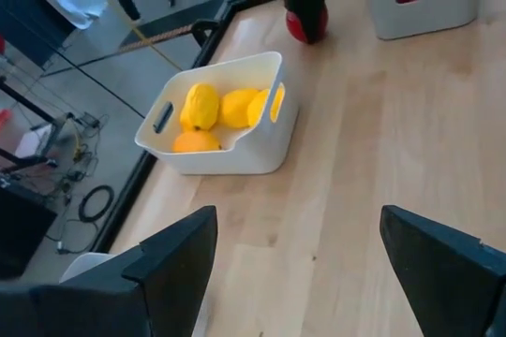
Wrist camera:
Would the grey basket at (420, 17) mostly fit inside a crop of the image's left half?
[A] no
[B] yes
[A] no
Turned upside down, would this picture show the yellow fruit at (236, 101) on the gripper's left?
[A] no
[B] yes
[A] no
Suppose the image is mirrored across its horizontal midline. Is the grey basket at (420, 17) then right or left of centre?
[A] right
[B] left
[A] right
